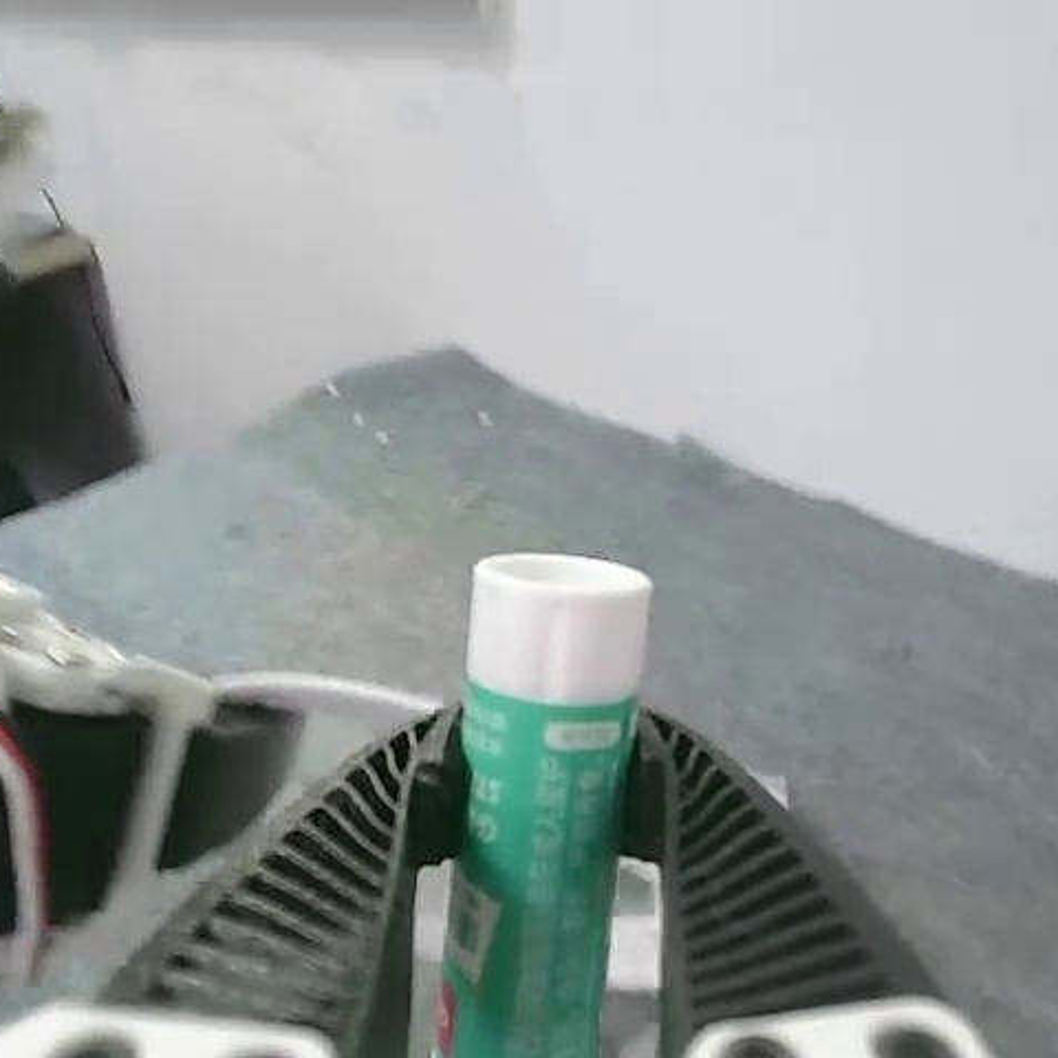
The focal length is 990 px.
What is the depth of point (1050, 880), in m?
0.36
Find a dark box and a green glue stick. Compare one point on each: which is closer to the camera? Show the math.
Dark box: at (34, 355), depth ≈ 124.0 cm
Green glue stick: at (543, 772), depth ≈ 11.1 cm
Compare the depths: 11.1 < 124.0
Closer: green glue stick
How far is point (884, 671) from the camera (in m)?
0.45
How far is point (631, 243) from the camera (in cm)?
60.0
